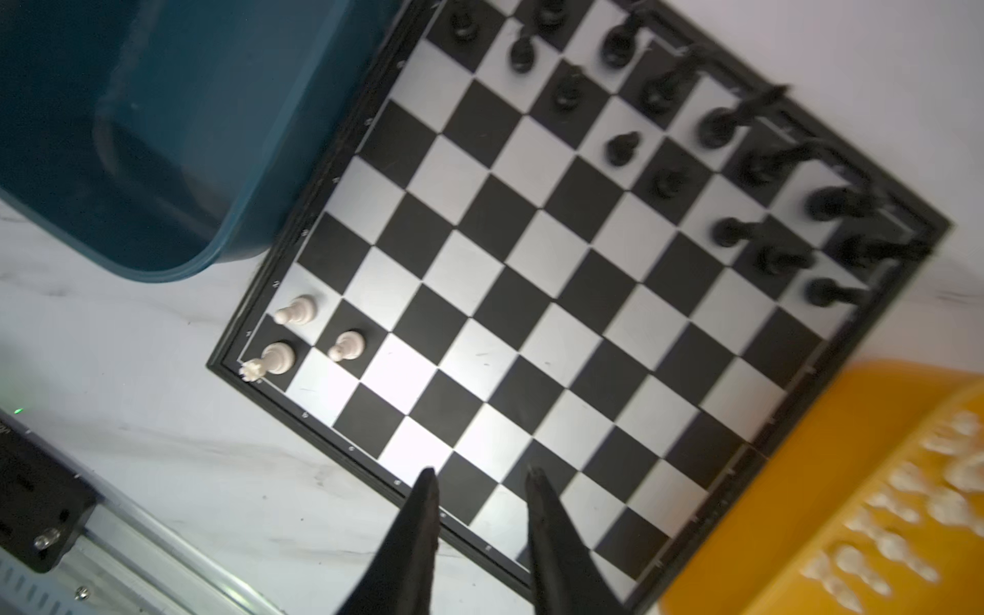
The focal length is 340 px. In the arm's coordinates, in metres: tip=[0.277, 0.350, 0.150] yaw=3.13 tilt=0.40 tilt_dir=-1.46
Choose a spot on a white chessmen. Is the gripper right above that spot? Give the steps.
White chessmen: at (274, 362)
Spot straight below the gripper: (486, 366)
Gap right in the image ~ -0.126 m
Gap up in the image ~ 0.004 m
Image right, in the arm's axes = (cos(yaw), sin(yaw)) = (cos(3.13), sin(3.13)) = (-1.000, 0.012)
Image up, in the arm's axes = (-sin(yaw), cos(yaw)) = (-0.012, -1.000)
Move = gap right * image right + gap up * image up = -0.126 * (-1.000, 0.012) + 0.004 * (-0.012, -1.000) = (0.126, -0.006) m
Target = tip + move = (0.277, 0.350) + (0.126, -0.006) = (0.403, 0.344) m
Length of the move = sqrt(0.126**2 + (-0.006)**2) = 0.126 m
Lined up (within 0.02 m)? 0.126 >= 0.02, so no
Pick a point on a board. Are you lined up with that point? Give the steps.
Board: at (602, 349)
Spot straight below the gripper: (486, 366)
Gap right in the image ~ 0.070 m
Gap up in the image ~ 0.010 m
Image right, in the arm's axes = (cos(yaw), sin(yaw)) = (cos(3.13), sin(3.13)) = (-1.000, 0.012)
Image up, in the arm's axes = (-sin(yaw), cos(yaw)) = (-0.012, -1.000)
Move = gap right * image right + gap up * image up = 0.070 * (-1.000, 0.012) + 0.010 * (-0.012, -1.000) = (-0.070, -0.009) m
Target = tip + move = (0.277, 0.350) + (-0.070, -0.009) = (0.207, 0.341) m
Length of the move = sqrt((-0.070)**2 + (-0.009)**2) = 0.071 m
Lined up (within 0.02 m)? 0.071 >= 0.02, so no
